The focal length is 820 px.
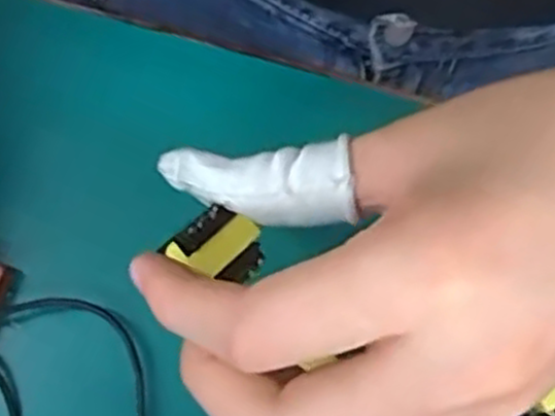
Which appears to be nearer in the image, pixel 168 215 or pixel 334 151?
pixel 334 151

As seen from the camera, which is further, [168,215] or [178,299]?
[168,215]

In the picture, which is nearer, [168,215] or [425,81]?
[168,215]

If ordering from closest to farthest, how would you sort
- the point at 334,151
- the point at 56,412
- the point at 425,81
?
the point at 334,151 < the point at 56,412 < the point at 425,81

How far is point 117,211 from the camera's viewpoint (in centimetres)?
29.5

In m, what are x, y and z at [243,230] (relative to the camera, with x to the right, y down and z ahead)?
(-0.009, 0.006, 0.214)

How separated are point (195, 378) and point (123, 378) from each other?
0.286 ft

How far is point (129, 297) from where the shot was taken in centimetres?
28.3

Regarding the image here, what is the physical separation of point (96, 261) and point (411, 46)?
19.2cm

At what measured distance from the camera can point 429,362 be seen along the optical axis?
170 millimetres

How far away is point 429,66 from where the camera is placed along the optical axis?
39.7 centimetres

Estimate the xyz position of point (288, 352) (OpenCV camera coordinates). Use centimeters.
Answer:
(0.2, 3.0, 17.2)

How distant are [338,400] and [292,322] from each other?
19 mm

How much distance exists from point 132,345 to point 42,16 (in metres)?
0.14

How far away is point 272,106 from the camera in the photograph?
0.30 m

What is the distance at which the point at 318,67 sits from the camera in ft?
1.31

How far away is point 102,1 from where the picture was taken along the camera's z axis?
0.41 meters

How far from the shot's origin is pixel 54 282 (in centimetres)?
28.3

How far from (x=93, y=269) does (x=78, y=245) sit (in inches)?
0.42

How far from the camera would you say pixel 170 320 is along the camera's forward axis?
185 millimetres

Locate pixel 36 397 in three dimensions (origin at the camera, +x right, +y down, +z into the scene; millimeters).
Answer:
(-81, 64, 271)

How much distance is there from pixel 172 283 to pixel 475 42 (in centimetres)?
25.9

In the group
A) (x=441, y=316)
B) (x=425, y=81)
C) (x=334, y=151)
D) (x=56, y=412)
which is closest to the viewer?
(x=441, y=316)
